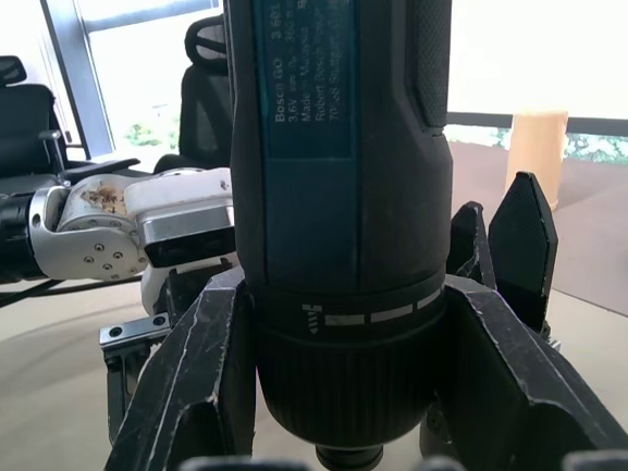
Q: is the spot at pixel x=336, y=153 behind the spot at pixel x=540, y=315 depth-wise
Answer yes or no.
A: no
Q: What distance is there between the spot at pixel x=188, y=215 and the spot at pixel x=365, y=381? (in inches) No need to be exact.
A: 5 inches
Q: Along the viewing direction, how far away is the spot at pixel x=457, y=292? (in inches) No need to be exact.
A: 3 inches
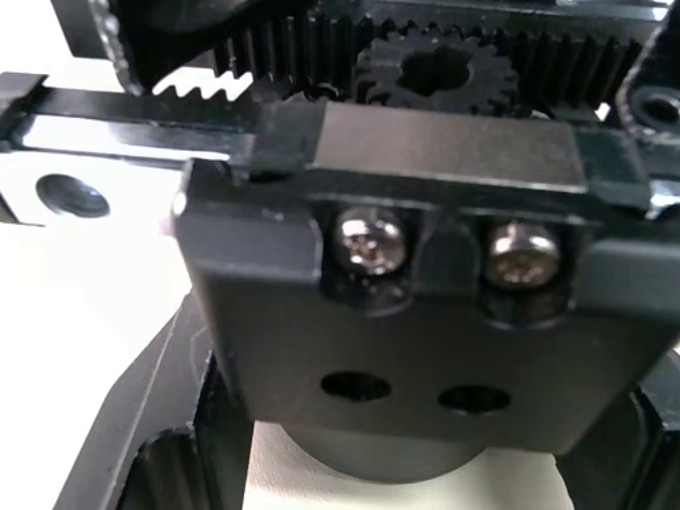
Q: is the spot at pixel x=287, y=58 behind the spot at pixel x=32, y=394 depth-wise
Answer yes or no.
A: no
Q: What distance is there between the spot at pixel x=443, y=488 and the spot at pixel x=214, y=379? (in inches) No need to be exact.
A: 2 inches
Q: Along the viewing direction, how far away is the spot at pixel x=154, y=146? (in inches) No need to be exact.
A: 2 inches
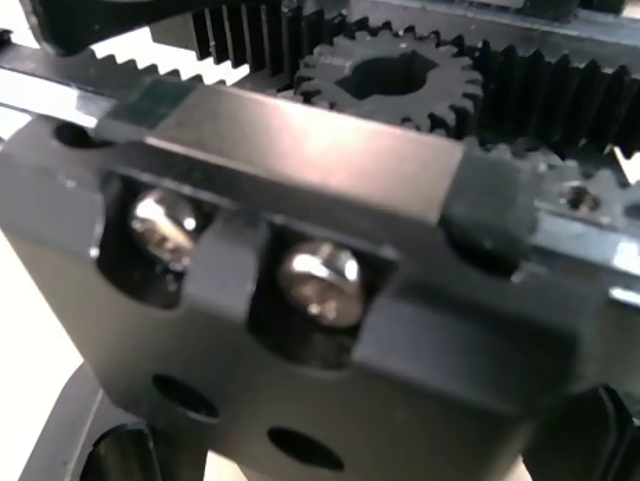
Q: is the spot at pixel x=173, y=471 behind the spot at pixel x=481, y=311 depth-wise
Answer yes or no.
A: yes
